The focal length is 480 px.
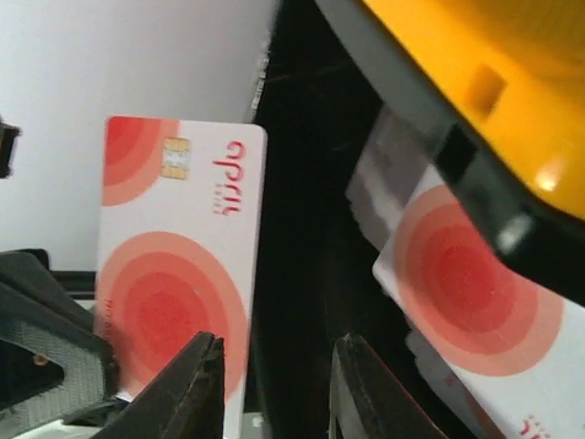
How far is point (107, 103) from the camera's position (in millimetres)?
519

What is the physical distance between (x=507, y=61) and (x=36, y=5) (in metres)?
0.501

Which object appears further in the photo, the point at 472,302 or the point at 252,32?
the point at 252,32

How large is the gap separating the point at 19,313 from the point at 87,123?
431 millimetres

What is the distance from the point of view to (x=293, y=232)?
0.679ft

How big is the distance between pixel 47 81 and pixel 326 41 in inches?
16.71

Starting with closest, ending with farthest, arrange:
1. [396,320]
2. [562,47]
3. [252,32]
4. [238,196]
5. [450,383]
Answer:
[562,47]
[238,196]
[450,383]
[396,320]
[252,32]

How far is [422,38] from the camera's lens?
7.8 centimetres

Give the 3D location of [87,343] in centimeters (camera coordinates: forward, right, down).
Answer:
(14.5, -6.2, 3.8)

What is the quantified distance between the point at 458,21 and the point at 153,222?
96 millimetres

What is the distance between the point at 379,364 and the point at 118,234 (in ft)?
0.307

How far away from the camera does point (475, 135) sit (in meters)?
0.067

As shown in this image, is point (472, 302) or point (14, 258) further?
point (14, 258)

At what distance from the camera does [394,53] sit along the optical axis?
0.087 m

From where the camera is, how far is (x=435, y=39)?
0.075m

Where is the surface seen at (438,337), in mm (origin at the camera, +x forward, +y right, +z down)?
(149, 44, 36)

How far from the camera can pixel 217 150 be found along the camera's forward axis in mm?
125

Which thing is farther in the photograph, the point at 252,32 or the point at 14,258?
the point at 252,32

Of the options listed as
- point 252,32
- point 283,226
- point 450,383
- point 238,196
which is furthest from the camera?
point 252,32

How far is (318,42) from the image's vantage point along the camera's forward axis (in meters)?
0.172

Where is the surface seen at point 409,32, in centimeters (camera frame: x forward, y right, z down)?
(8.2, 2.0, -3.2)

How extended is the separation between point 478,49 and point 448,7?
0.045 ft

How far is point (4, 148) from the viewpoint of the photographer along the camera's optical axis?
7.45 inches
